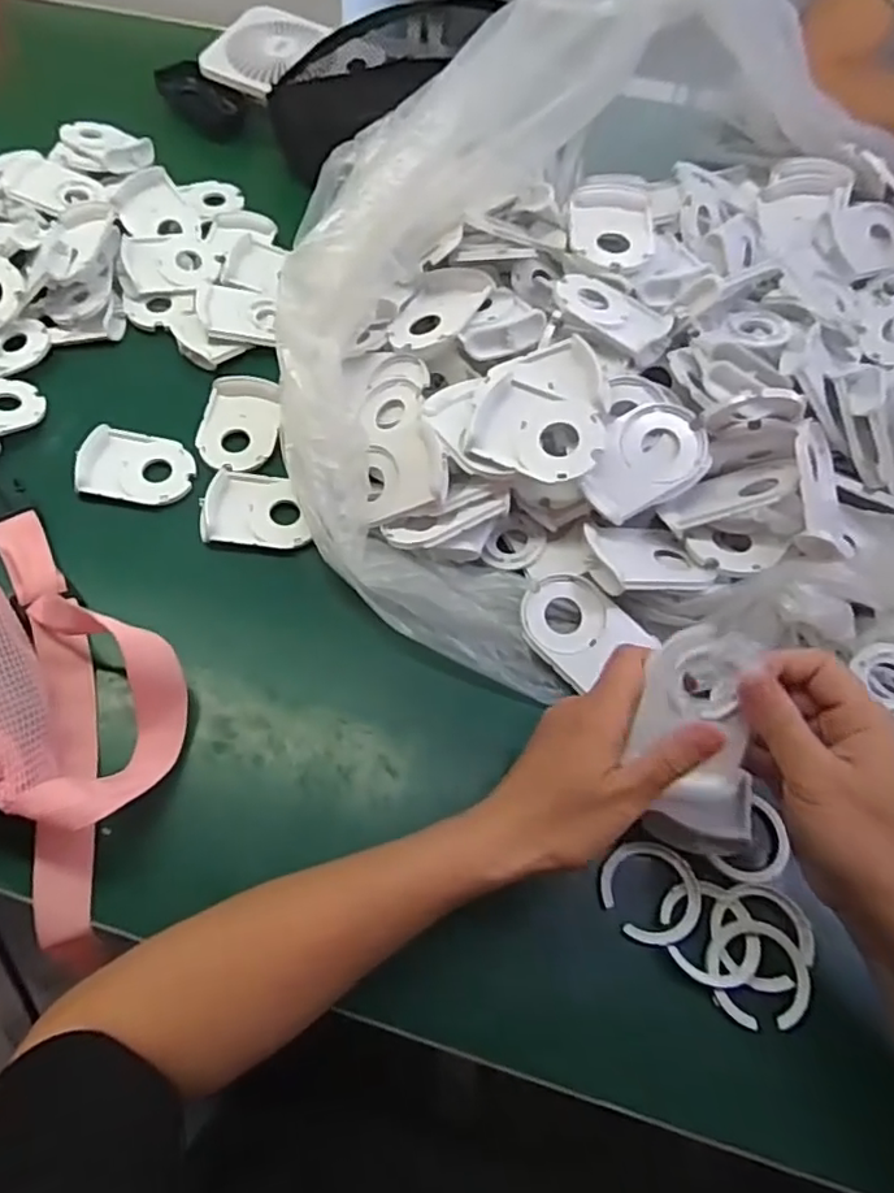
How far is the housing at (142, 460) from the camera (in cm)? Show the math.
Edge pixels: (76, 456), (192, 478)
Real span ≈ 8.7 cm
Span in the image = sqrt((192 - 76)^2 + (478 - 456)^2) = 118 px
Focal length ≈ 720 px
Depth = focal length * real span / span in the image = 720 * 8.7 / 118 = 53.1 cm
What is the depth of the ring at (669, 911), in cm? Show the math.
Edge pixels: (649, 841), (649, 946)
Real span ≈ 5.6 cm
Span in the image = 946 - 841 = 105 px
Depth = focal length * real span / span in the image = 720 * 5.6 / 105 = 38.4 cm
